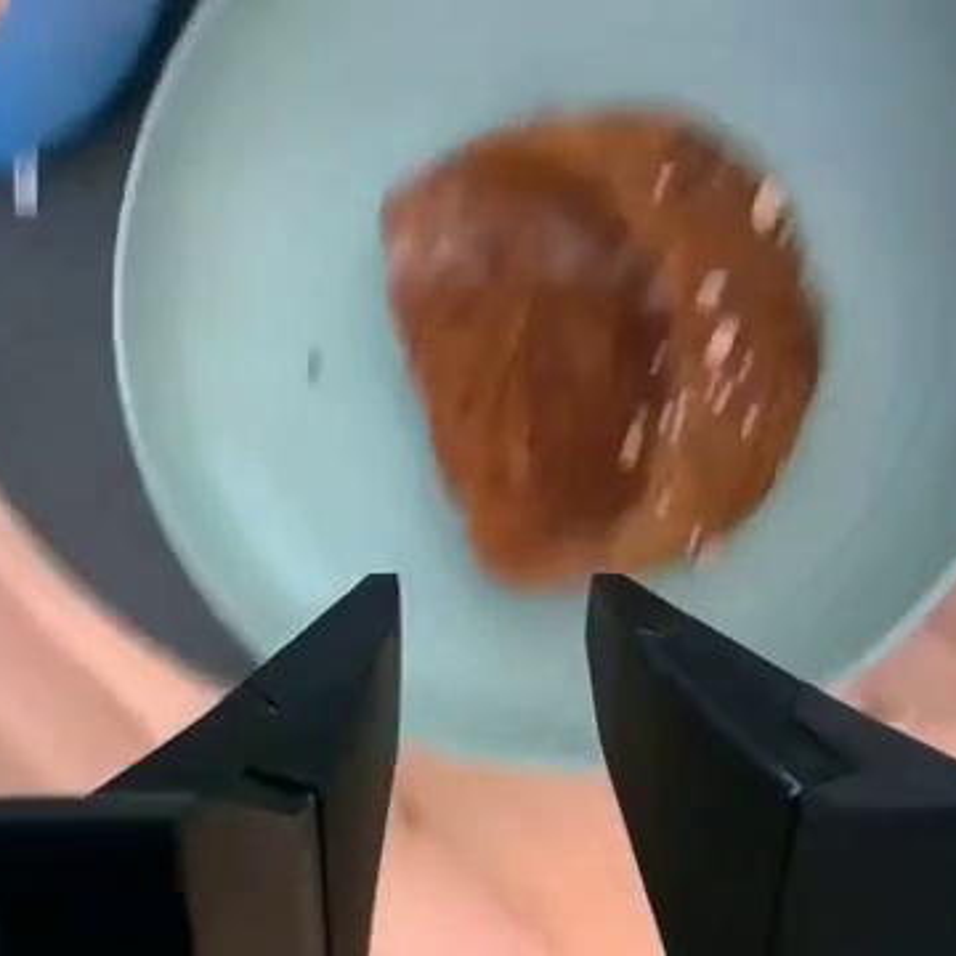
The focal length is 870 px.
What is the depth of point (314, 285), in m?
0.22
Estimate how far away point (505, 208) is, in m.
0.19
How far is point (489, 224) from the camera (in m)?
0.19
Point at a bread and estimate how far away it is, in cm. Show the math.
Position in the image: (609, 335)
Edge pixels: (546, 118), (683, 556)
Apparent size = sqrt((683 - 546)**2 + (556 - 118)**2) = 459 px
True size ~ 10.1 cm
Depth = focal length * true size / apparent size = 870 * 10.1 / 459 = 19.1 cm
